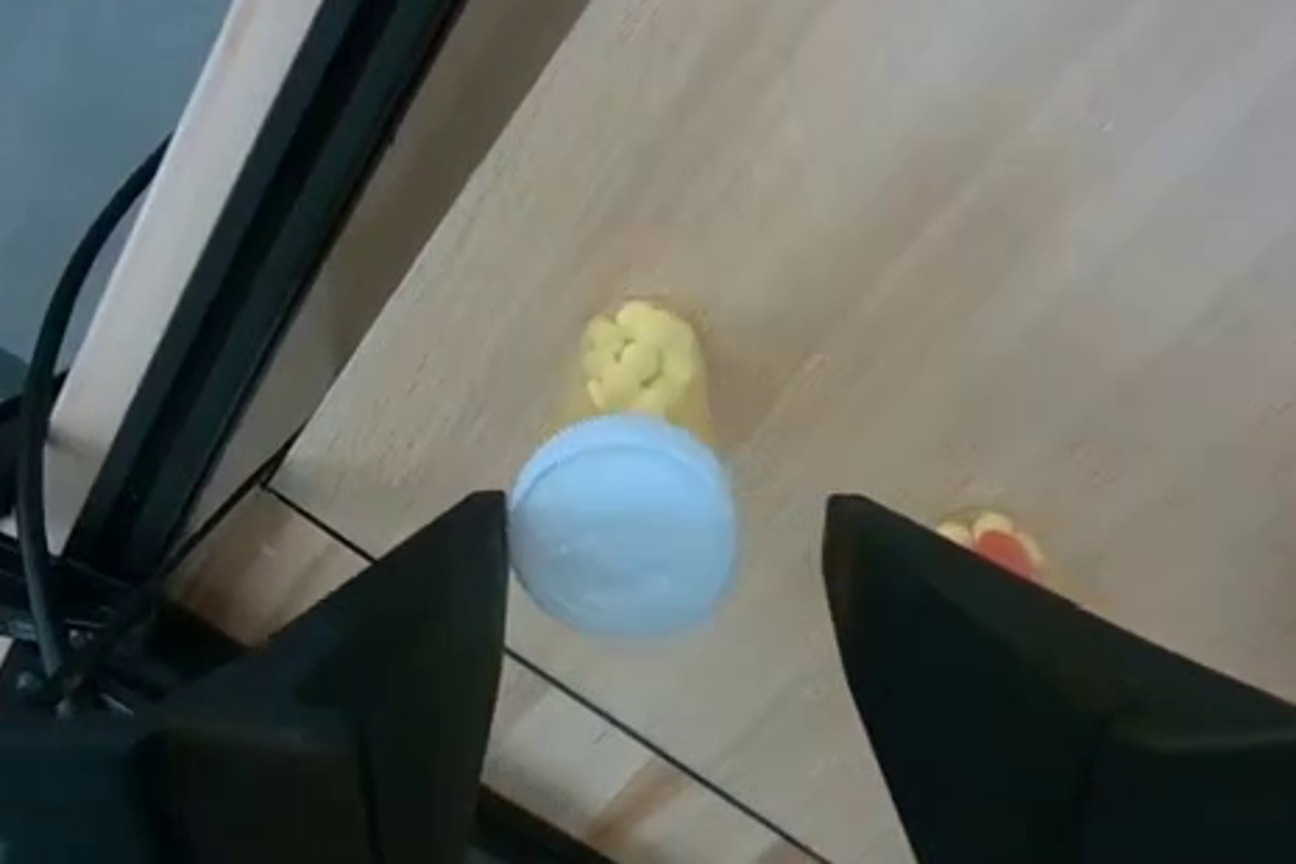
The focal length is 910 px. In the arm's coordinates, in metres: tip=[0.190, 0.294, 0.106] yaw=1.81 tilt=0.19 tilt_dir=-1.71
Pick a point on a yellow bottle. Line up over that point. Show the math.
Yellow bottle: at (634, 497)
Going straight down, the gripper lands at: (671, 531)
Offset right in the picture ≈ -0.003 m
Offset up in the picture ≈ 0.009 m
Picture right, in the arm's axes = (cos(yaw), sin(yaw)) = (cos(1.81), sin(1.81)) = (-0.237, 0.972)
Picture up, in the arm's axes = (-sin(yaw), cos(yaw)) = (-0.972, -0.237)
Move = offset right · picture right + offset up · picture up = -0.003 · (-0.237, 0.972) + 0.009 · (-0.972, -0.237) = (-0.008, -0.005) m
New position = tip + move = (0.190, 0.294) + (-0.008, -0.005) = (0.182, 0.289) m
Distance to move = √((-0.008)² + (-0.005)²) = 0.009 m
Lined up before the move (within 0.02 m)? 0.009 < 0.02, so yes
